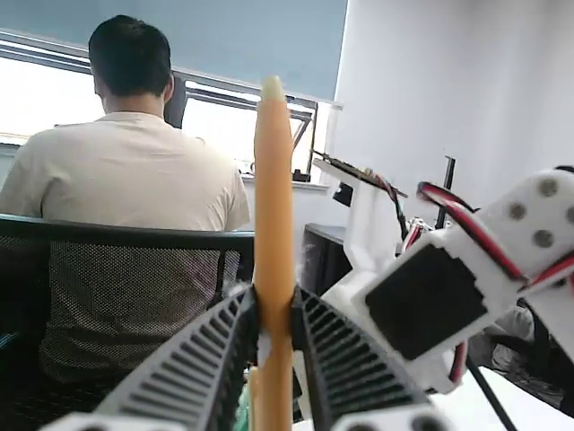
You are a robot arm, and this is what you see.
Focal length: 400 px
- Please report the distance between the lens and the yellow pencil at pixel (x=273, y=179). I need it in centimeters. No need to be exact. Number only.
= 12
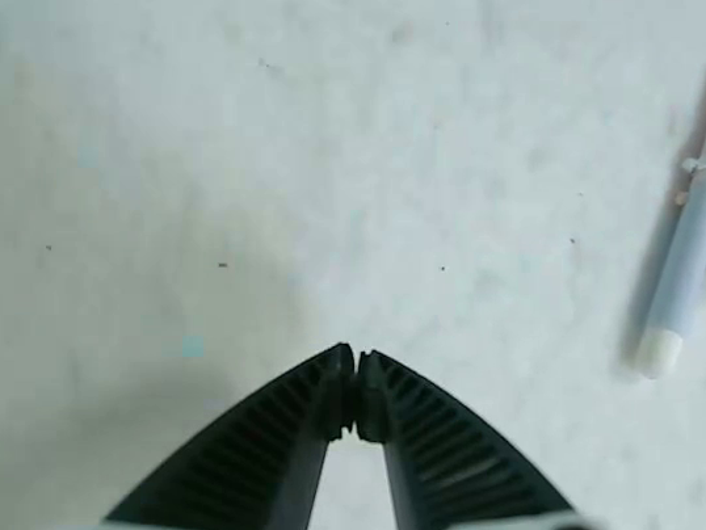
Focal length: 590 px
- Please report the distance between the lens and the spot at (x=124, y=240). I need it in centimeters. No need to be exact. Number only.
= 14
